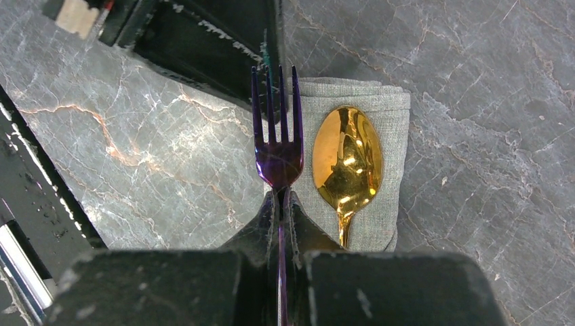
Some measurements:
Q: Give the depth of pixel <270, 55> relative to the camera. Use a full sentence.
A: The depth of pixel <270, 55> is 12.7 centimetres.
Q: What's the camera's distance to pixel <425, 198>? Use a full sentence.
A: Pixel <425, 198> has a depth from the camera of 19.7 centimetres.
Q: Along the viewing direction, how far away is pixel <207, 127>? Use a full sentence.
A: The camera sees pixel <207, 127> at a depth of 20.6 centimetres.
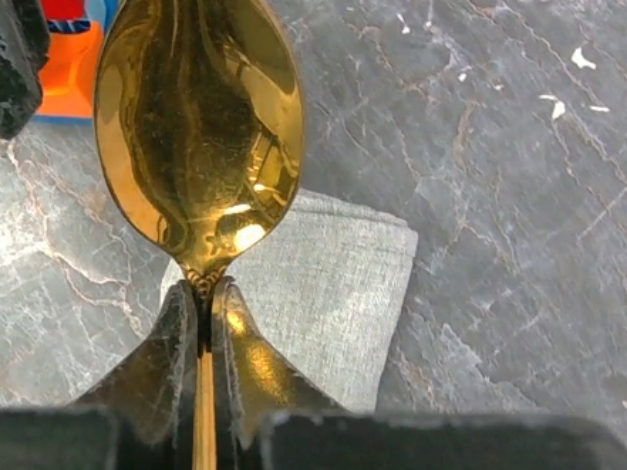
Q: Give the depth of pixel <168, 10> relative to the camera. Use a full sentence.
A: The depth of pixel <168, 10> is 10.9 centimetres.
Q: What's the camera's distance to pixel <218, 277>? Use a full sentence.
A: Pixel <218, 277> has a depth from the camera of 13.1 centimetres.
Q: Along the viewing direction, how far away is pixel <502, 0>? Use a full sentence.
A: The camera sees pixel <502, 0> at a depth of 28.0 centimetres.
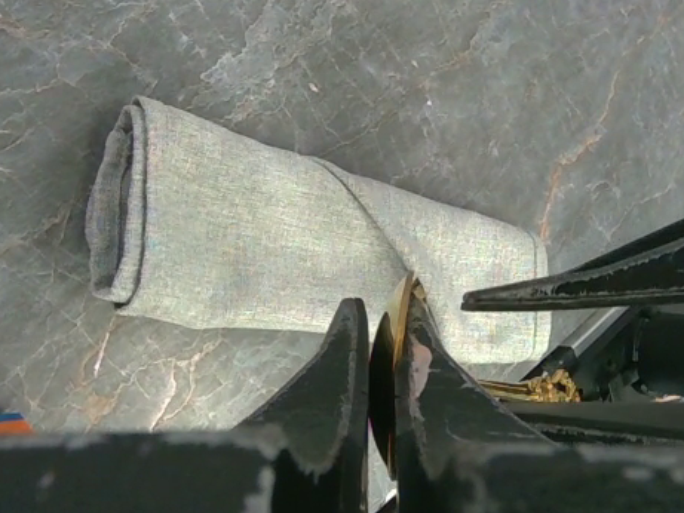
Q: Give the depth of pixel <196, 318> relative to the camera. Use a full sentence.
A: The depth of pixel <196, 318> is 26.9 centimetres.
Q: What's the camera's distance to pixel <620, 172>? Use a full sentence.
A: Pixel <620, 172> has a depth from the camera of 49.2 centimetres.
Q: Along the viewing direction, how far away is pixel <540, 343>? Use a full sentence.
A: The camera sees pixel <540, 343> at a depth of 38.3 centimetres.
